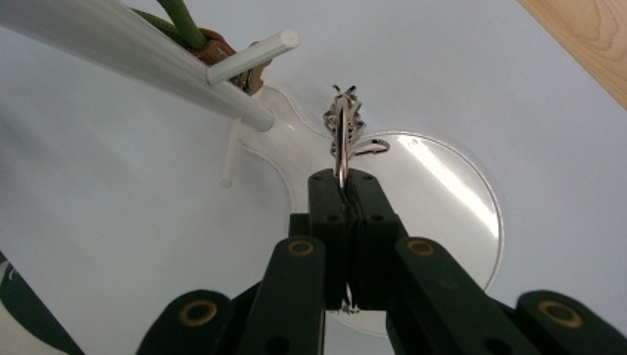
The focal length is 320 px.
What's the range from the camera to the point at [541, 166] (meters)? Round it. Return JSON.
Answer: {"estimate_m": 0.26}
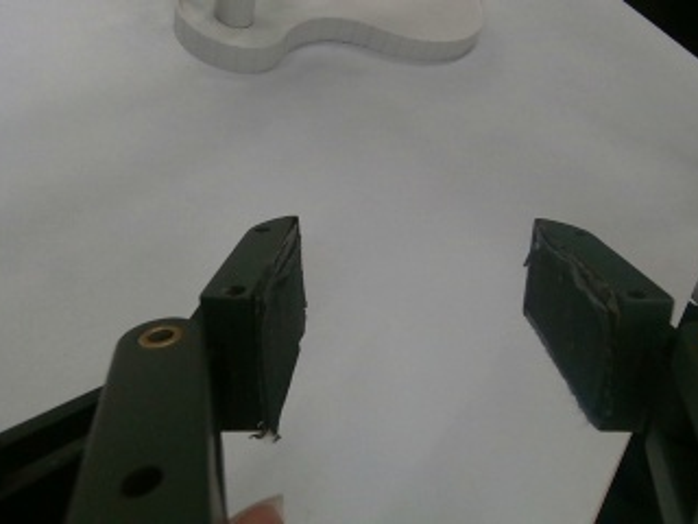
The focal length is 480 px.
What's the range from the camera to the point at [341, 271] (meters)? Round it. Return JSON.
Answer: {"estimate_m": 0.21}
